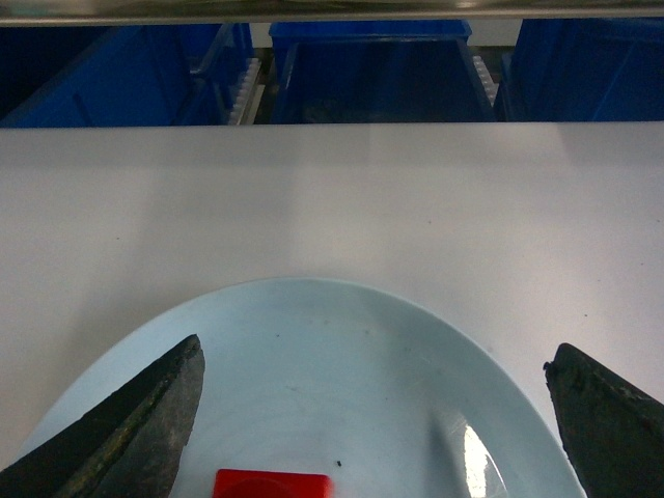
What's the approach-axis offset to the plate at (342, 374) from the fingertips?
Roughly 4.0 centimeters.

